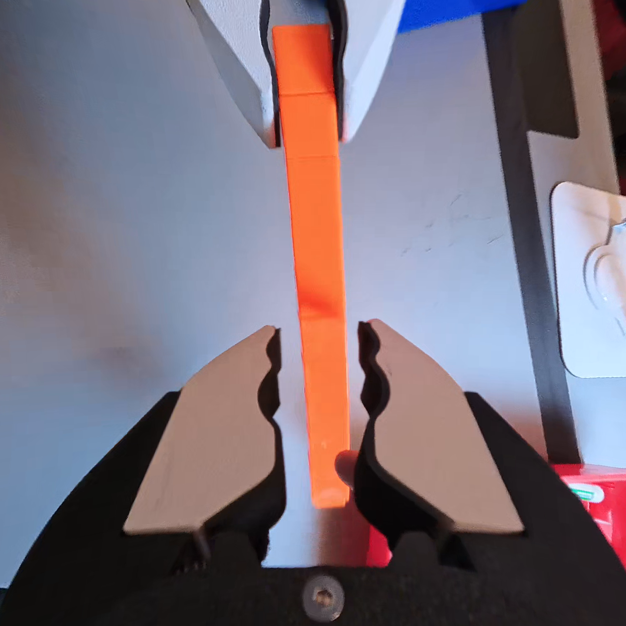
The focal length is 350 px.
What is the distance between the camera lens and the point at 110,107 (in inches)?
10.57

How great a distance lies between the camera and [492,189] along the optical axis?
382 mm

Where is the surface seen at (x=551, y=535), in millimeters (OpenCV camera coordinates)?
(41, 39, 55)

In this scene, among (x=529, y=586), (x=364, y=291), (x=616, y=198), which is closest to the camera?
(x=529, y=586)

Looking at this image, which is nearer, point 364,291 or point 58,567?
point 58,567

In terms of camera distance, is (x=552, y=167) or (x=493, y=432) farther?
(x=552, y=167)

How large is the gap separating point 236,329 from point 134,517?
20.9 centimetres

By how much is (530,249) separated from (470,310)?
0.114 metres

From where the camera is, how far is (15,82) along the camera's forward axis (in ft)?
0.826

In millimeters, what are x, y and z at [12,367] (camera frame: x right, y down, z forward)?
(-184, 35, 219)

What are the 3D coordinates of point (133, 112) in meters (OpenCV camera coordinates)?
(-0.127, -0.141, 0.273)

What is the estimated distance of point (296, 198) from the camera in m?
0.136

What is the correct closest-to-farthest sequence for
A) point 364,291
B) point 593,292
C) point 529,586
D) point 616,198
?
1. point 529,586
2. point 364,291
3. point 593,292
4. point 616,198

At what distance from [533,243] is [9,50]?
18.43 inches

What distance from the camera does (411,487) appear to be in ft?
0.211

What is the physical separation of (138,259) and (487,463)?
0.253 meters

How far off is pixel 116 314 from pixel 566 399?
1.441 feet

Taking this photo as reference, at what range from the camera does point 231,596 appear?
4.6cm

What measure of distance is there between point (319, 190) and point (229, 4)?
0.059 meters

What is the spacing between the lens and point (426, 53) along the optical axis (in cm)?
37.9

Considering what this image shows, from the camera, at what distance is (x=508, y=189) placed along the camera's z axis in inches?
15.30

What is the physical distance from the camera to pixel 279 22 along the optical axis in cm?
32.7

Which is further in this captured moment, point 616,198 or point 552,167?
point 616,198
